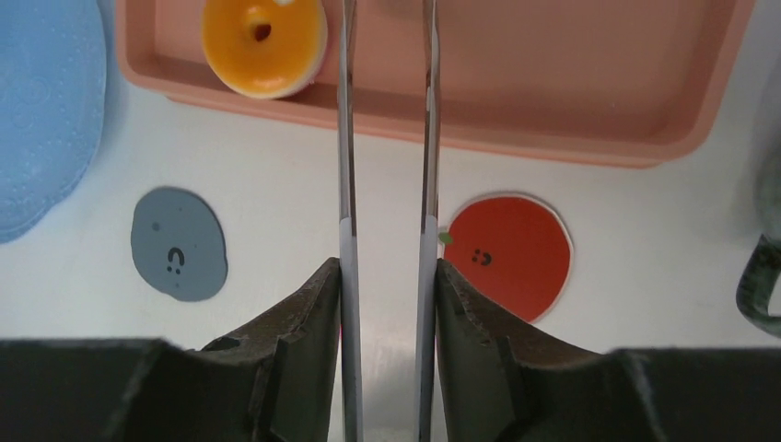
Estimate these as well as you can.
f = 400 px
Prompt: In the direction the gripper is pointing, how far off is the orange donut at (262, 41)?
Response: About 0.124 metres along the axis.

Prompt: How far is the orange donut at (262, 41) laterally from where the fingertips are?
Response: That's 0.067 metres left.

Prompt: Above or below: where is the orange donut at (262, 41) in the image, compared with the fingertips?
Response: In the image, the orange donut at (262, 41) is above the fingertips.

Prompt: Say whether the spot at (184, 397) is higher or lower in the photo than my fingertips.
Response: The spot at (184, 397) is lower in the photo.

